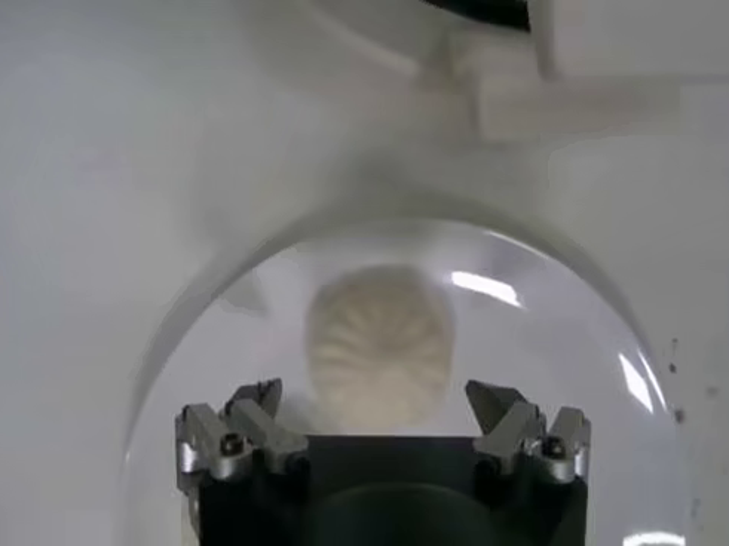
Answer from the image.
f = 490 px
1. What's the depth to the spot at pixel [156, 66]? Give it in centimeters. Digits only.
29
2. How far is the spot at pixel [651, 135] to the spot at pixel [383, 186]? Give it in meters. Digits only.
0.18
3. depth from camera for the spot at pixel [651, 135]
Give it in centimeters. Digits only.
33
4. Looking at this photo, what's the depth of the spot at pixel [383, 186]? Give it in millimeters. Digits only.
301
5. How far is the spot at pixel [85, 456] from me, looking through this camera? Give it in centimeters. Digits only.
27
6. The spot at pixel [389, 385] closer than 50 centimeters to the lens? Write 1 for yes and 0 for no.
1
